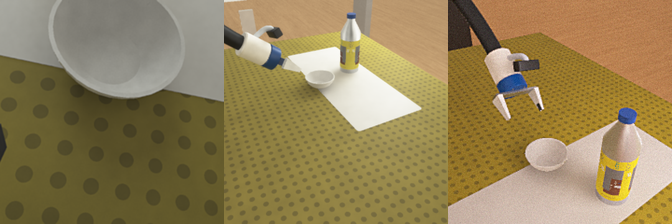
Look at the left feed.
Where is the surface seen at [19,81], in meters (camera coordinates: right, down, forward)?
(-0.067, -0.022, 0.184)

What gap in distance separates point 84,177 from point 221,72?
0.152 metres

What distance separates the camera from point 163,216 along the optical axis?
17.6 cm

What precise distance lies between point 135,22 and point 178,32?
0.126 ft

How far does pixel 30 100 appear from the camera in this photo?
7.14 inches

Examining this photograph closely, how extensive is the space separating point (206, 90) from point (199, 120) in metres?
0.030

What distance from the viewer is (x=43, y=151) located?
6.75 inches

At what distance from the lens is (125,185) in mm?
177

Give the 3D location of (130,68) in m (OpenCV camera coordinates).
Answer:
(0.015, -0.035, 0.206)

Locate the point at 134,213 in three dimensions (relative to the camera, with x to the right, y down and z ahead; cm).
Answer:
(1.5, 6.7, 17.2)

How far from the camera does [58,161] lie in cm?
17.2

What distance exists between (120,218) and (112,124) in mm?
64

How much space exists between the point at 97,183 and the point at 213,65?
0.147 metres

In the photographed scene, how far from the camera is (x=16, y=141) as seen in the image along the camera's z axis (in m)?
0.169

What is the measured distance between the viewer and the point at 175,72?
0.178 metres

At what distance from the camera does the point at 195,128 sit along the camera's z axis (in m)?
0.207

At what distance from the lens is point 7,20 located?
19.8 cm

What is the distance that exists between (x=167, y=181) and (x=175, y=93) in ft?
0.235
